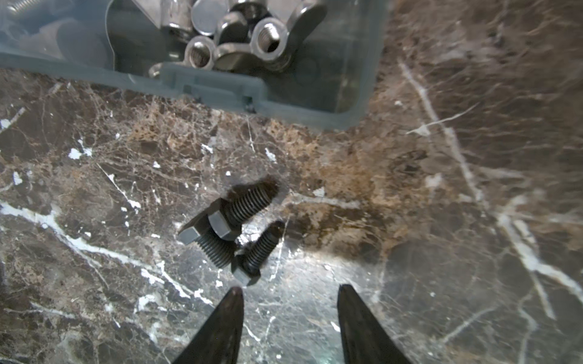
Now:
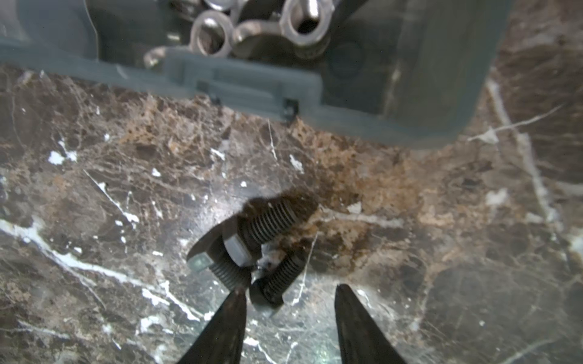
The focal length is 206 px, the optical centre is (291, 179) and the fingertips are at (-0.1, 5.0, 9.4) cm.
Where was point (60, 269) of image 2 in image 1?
[71, 252]
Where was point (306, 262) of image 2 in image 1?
[281, 241]
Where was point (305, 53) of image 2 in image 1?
[271, 66]
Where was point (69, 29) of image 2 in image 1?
[94, 50]
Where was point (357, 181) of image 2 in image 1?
[320, 169]
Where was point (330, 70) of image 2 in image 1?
[294, 80]
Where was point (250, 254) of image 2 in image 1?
[230, 228]
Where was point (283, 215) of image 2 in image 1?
[258, 196]
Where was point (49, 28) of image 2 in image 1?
[79, 49]
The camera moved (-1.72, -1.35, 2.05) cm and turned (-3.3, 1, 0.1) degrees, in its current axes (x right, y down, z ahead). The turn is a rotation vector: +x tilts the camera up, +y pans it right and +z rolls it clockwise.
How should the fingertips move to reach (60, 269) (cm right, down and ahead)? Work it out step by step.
Match in image 1: (71, 252)
Lens distortion: small
Without the rotation = (71, 252) rotated by (3.3, -1, -0.1) degrees = (68, 241)
Parallax in y = 241 - 269 = -28 px
Pixels from centre = 241 - 179 = 62 px
Depth = (focal length · move down - pixels from centre · move ahead) / parallax = (206 · (-1.35) - 62 · 2.05) / (-28) = (-278.1 - 127.1) / (-28) = -405.2 / (-28) = 14.5 cm
Right of the camera ≈ -16.4 cm
Down from the camera ≈ 5.9 cm
Offset = (right, down, depth) - fingertips = (-16.4, 5.9, 14.5) - (-0.1, 5.0, 9.4) = (-16.3, 0.9, 5.1) cm
Between the fingers? no
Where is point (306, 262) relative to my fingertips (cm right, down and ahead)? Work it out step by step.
Match in image 1: (281, 241)
Lens distortion: small
Without the rotation = (281, 241) rotated by (3.3, -1, -0.1) degrees = (278, 228)
Parallax in y = 228 - 262 = -34 px
Pixels from centre = 228 - 179 = 49 px
Depth = (focal length · move down - pixels from centre · move ahead) / parallax = (206 · (-1.35) - 49 · 2.05) / (-34) = (-278.1 - 100.45) / (-34) = -378.55 / (-34) = 11.1 cm
Right of the camera ≈ 0.8 cm
Down from the camera ≈ 4.2 cm
Offset = (right, down, depth) - fingertips = (0.8, 4.2, 11.1) - (-0.1, 5.0, 9.4) = (0.9, -0.8, 1.7) cm
Between the fingers? no
